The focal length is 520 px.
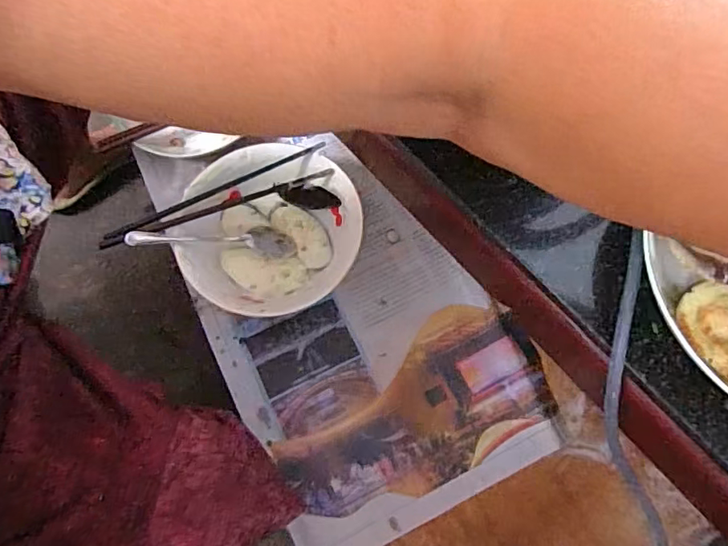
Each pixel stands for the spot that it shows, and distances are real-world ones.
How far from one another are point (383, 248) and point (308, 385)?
0.175 meters

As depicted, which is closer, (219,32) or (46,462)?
(219,32)

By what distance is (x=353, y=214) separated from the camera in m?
0.561

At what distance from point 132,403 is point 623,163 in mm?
360

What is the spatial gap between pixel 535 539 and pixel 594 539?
2.16 inches

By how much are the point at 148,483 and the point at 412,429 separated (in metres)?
0.266

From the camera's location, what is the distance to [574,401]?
0.532 meters

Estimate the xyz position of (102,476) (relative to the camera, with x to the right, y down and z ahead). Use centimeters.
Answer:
(-17.2, 13.4, 34.1)

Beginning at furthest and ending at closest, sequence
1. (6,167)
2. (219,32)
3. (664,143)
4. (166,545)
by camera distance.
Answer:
(6,167) > (166,545) > (664,143) > (219,32)

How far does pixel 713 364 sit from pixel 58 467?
40.4cm

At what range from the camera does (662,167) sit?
0.529ft

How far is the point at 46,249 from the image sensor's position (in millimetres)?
878

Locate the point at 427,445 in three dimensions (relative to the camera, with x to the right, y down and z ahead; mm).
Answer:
(63, 171, 515)

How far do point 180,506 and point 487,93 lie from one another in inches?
12.35

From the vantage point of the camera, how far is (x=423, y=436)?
1.703ft

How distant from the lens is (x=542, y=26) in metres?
0.143

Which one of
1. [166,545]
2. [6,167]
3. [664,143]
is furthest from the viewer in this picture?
[6,167]

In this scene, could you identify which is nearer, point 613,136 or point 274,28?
point 274,28

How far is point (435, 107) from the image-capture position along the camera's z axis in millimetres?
182

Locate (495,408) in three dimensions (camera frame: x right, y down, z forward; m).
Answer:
(0.133, 0.137, 0.527)

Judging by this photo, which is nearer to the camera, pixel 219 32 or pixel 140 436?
pixel 219 32

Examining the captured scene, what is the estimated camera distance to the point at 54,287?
853 mm

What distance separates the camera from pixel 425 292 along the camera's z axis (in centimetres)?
57.3
